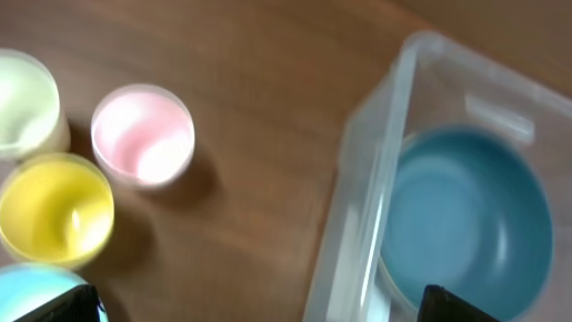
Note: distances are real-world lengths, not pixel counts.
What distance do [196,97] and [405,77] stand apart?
20.9cm

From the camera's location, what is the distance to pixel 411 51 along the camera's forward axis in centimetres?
31.5

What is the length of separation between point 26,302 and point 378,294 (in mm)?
336

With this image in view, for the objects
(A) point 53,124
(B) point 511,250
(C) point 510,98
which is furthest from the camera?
(B) point 511,250

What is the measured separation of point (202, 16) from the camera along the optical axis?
1.347 ft

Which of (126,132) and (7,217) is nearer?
(7,217)

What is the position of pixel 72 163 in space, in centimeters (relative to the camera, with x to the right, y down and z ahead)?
(-15.6, 0.2, 25.3)

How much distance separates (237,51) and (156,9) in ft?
0.33

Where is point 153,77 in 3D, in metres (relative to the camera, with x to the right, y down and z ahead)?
(-0.139, -0.088, 0.373)

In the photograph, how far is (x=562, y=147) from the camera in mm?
399

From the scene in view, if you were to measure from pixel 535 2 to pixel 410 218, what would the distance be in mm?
303

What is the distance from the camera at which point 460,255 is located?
1.337ft

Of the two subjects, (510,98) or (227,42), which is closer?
(510,98)

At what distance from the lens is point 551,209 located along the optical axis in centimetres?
41.9

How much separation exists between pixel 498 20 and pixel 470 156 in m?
0.21

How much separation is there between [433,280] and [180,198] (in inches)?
11.15

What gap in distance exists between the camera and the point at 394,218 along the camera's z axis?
1.289 feet

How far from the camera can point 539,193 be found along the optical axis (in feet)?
1.27

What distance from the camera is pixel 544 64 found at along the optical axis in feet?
1.76

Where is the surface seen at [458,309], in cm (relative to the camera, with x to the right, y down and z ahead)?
(3.8, 3.3, 8.0)

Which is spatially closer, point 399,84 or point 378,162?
point 378,162

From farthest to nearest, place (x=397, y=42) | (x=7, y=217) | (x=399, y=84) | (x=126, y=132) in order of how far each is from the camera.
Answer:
(x=397, y=42) → (x=126, y=132) → (x=399, y=84) → (x=7, y=217)

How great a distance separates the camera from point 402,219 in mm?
396
